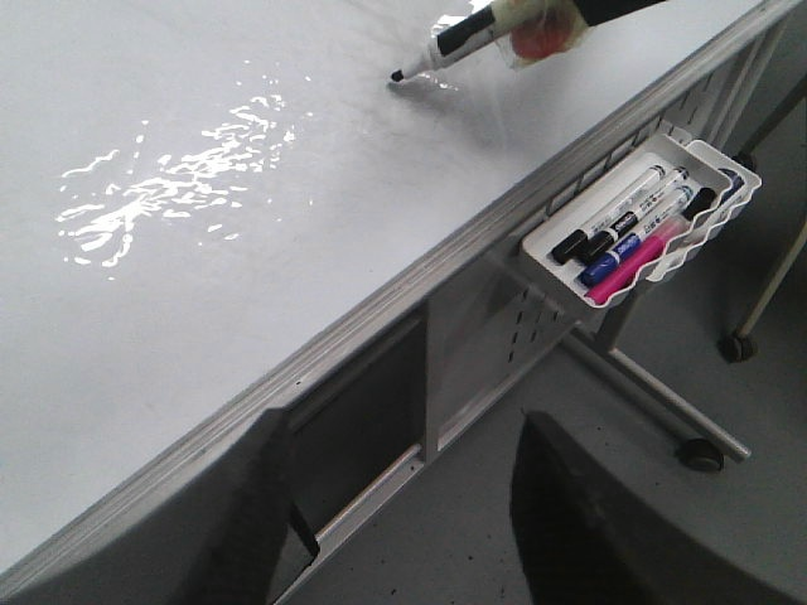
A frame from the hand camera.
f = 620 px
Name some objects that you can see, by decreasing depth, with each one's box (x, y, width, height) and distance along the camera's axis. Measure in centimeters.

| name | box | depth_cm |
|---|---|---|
| pink marker | [586, 216, 104, 89] | 53.4 |
| blue marker | [579, 185, 136, 102] | 50.7 |
| white plastic tray | [522, 134, 238, 186] | 48.8 |

